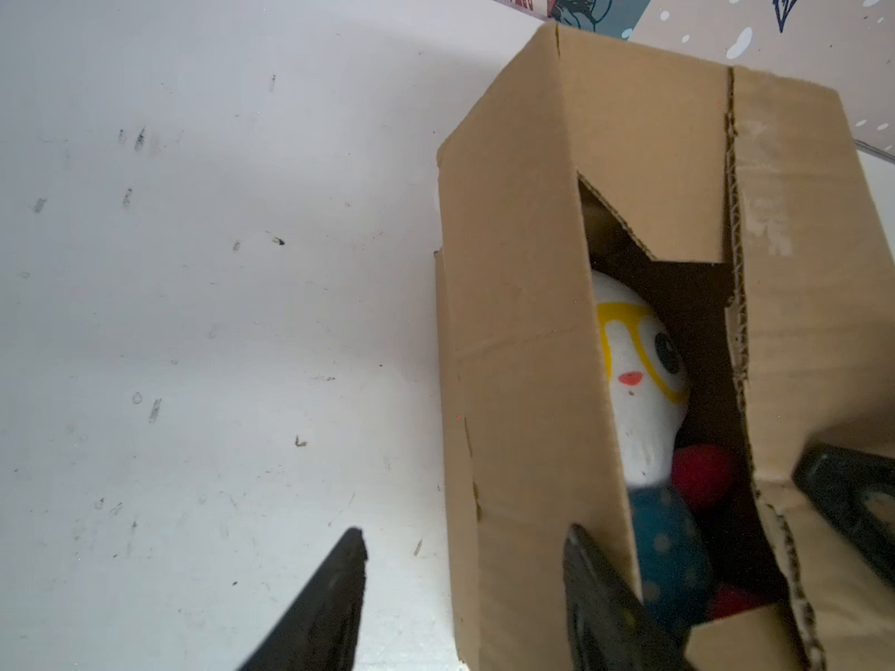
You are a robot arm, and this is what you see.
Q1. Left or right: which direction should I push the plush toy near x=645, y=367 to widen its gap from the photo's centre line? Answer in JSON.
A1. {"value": "right"}

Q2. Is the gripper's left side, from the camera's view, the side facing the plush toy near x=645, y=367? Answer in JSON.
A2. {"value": "no"}

